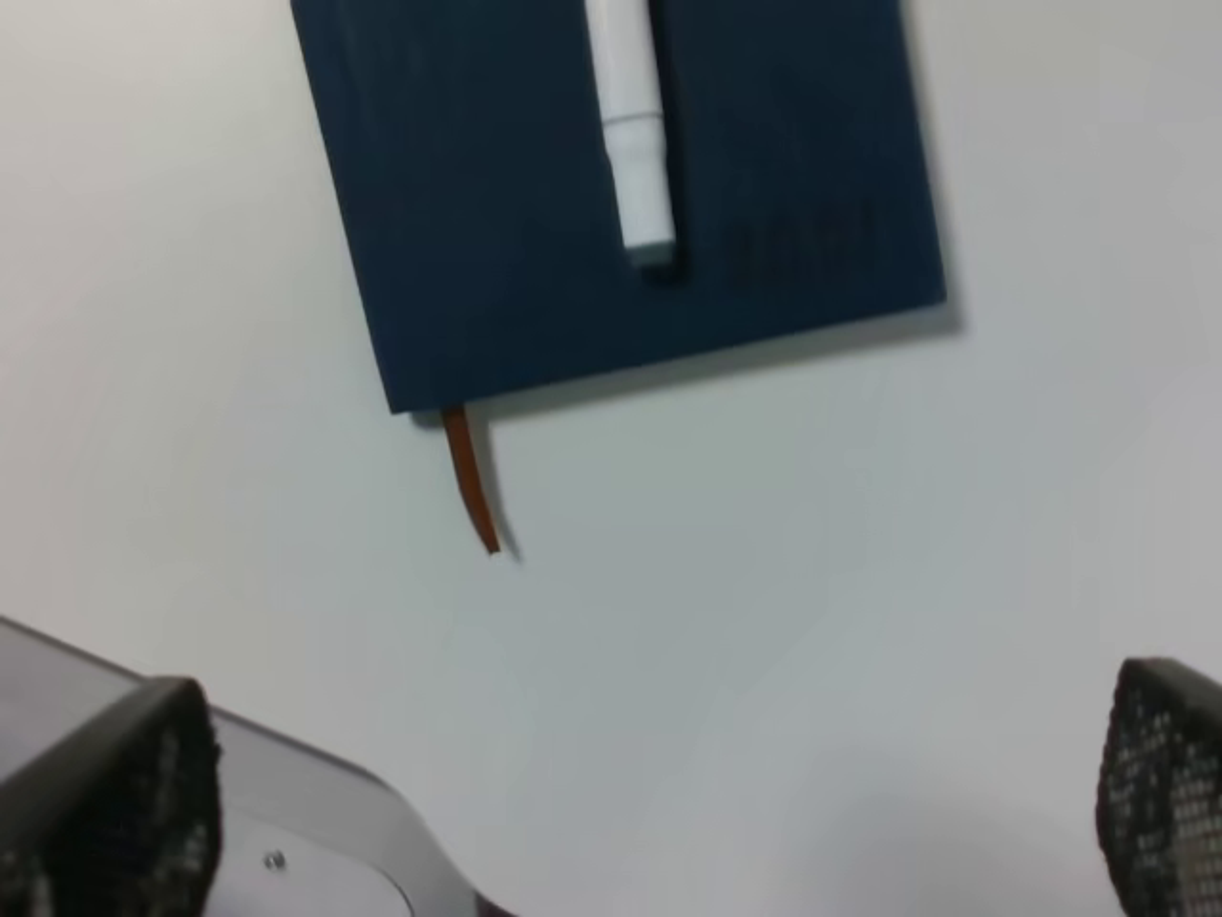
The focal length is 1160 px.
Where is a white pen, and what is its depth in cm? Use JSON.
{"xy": [621, 37], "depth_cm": 30.5}
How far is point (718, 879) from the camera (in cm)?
35.9
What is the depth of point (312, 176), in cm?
33.7
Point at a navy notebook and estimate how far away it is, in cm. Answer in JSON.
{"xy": [499, 281], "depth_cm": 32.2}
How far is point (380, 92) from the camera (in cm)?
31.5
